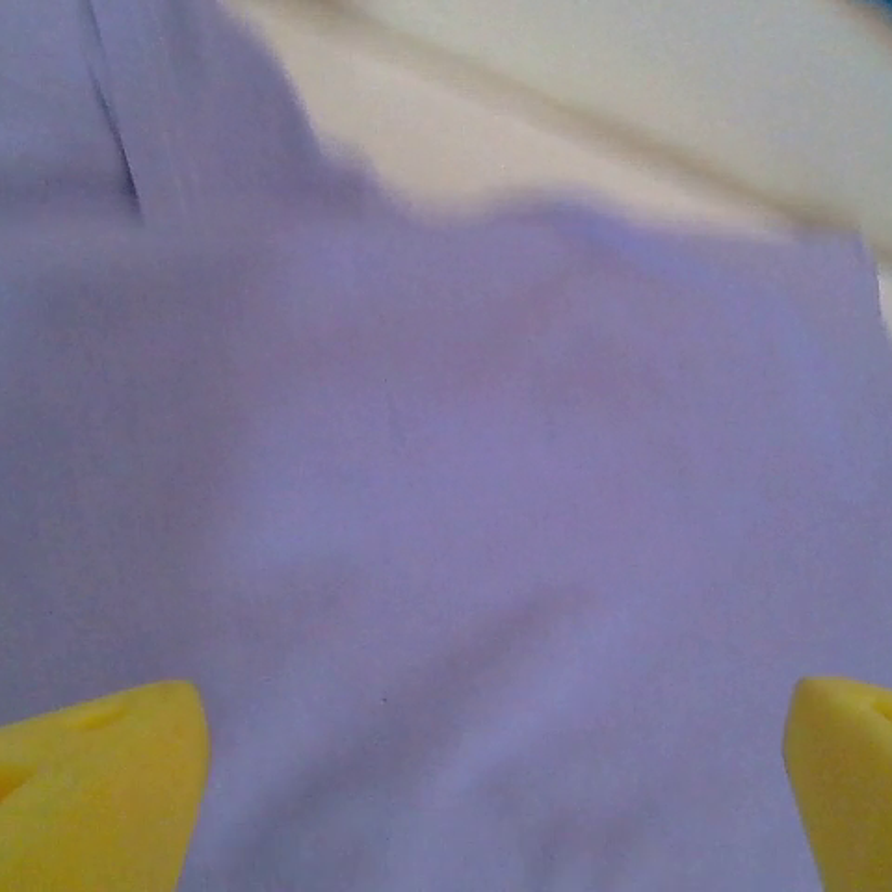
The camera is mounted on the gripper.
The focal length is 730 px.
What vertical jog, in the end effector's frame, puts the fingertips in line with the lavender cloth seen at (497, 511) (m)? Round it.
Move 0.08 m down.
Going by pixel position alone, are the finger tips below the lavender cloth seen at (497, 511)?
Yes.
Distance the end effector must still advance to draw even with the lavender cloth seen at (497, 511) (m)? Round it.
Roughly 0.19 m ahead of the tips.
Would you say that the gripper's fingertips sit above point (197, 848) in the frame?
Yes.
